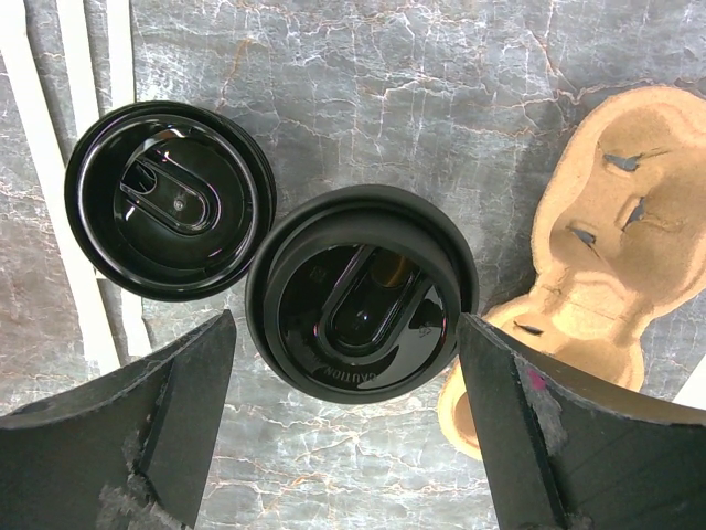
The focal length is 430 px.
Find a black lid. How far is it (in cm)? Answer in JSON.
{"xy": [170, 184], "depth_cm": 20.4}
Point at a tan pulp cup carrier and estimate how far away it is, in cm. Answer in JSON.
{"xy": [619, 232], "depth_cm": 25.6}
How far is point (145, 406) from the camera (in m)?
0.085
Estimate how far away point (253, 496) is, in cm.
30.6
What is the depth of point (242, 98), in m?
0.230
